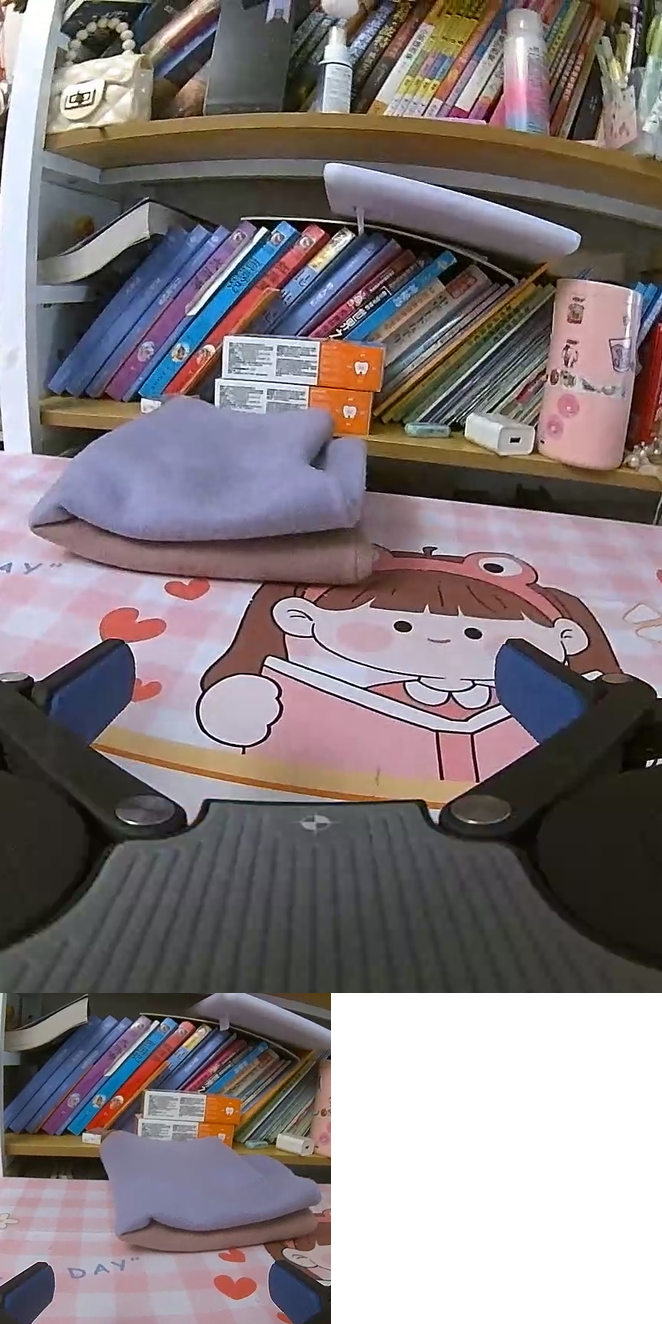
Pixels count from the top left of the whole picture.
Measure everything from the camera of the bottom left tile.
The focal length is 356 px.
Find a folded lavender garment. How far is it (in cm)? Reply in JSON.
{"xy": [200, 1189], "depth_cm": 32.0}
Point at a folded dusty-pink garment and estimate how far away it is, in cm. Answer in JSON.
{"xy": [210, 1238], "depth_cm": 30.5}
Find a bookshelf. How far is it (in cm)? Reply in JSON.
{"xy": [55, 1145], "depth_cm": 47.8}
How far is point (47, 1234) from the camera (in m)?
0.316
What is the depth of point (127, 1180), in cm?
32.7
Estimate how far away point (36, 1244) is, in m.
0.296
